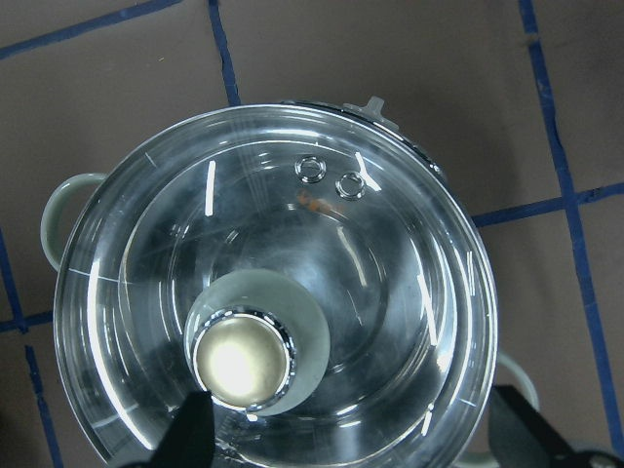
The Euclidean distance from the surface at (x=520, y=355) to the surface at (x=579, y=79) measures 22cm.
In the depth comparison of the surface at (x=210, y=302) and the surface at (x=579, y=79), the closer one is the surface at (x=210, y=302).
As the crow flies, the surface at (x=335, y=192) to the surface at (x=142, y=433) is 19cm.
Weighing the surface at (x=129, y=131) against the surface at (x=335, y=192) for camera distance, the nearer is the surface at (x=335, y=192).
